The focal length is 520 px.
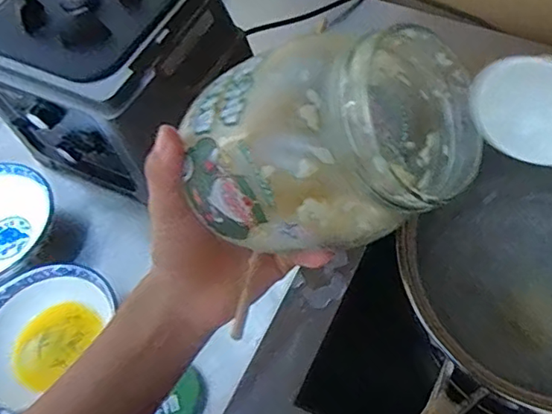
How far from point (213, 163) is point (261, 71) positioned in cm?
4.7

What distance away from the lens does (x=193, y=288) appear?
1.046ft

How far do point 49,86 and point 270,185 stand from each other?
477 millimetres

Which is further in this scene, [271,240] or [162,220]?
[162,220]

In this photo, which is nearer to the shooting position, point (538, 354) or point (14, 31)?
point (538, 354)

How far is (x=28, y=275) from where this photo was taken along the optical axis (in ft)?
2.159

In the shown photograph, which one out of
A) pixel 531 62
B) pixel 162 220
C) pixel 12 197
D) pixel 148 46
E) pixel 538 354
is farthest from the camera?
pixel 12 197

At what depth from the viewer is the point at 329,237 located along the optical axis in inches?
9.55

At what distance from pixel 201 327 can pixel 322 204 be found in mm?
142

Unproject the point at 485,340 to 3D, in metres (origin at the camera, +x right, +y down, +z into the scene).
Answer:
(0.160, 0.103, 0.376)

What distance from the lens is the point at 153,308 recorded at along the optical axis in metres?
0.321

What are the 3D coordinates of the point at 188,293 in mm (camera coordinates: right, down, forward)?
(-46, 49, 319)

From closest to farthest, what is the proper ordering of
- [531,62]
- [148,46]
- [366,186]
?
[531,62] < [366,186] < [148,46]

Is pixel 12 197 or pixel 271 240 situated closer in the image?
pixel 271 240

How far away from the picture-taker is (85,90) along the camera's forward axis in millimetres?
604

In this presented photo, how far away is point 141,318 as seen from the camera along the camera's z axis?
327 millimetres

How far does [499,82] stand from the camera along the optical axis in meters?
0.183

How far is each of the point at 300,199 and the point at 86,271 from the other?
19.48 inches

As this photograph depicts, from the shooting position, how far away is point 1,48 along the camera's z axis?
0.644 m

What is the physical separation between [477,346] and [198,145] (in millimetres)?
259

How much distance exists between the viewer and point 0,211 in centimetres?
74.3

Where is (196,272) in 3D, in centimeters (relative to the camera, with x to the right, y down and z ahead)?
(-4.1, 3.7, 31.6)

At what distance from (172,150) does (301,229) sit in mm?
79
